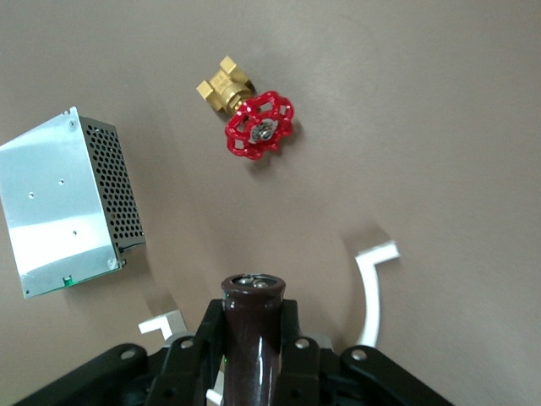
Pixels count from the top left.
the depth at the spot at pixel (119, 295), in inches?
11.1
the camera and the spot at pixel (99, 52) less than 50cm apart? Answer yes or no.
yes
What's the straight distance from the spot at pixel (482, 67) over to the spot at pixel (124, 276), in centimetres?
31.2
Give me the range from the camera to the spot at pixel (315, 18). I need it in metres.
0.239
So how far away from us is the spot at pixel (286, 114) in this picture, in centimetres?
21.9
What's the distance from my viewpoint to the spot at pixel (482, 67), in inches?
8.3
